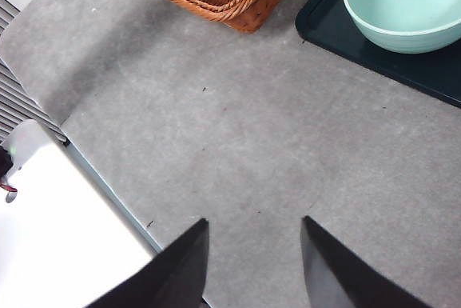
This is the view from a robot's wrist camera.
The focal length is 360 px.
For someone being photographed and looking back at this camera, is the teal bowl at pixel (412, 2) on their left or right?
left
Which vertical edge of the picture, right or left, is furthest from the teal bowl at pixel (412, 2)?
left
